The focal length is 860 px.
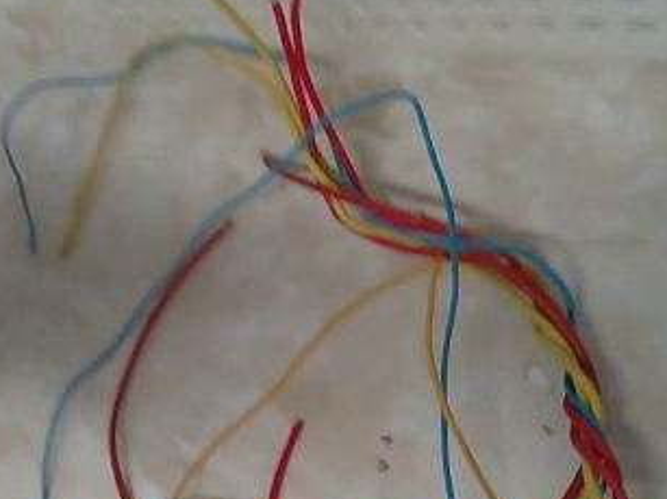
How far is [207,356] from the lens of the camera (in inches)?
12.53

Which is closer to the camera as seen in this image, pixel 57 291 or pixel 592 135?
pixel 592 135

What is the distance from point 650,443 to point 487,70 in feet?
0.46

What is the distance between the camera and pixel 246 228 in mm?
334

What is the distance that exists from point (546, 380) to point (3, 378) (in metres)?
0.23

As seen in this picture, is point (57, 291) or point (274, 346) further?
point (57, 291)

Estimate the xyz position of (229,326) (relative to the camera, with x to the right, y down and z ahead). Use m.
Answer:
(-0.039, 0.029, 0.320)

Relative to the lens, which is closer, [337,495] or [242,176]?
[337,495]

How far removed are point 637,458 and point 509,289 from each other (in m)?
0.06

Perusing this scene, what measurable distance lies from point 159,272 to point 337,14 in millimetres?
121

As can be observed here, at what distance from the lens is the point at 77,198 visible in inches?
15.13

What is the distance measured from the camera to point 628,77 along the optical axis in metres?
0.29

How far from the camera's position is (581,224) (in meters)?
0.28

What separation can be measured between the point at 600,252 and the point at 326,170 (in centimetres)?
9.6

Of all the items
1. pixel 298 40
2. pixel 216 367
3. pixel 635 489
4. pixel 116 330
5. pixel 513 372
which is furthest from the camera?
pixel 116 330

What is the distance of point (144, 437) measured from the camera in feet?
1.04

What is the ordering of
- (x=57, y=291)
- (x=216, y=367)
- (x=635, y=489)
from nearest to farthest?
1. (x=635, y=489)
2. (x=216, y=367)
3. (x=57, y=291)

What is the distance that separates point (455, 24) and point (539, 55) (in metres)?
0.03

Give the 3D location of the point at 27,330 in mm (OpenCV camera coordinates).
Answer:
(-136, 36, 367)

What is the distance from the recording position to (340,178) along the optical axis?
0.31 meters

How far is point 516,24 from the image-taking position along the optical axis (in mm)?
284

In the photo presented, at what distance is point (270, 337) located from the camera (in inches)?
12.17

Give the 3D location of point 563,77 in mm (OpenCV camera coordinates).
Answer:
(76, -57, 298)
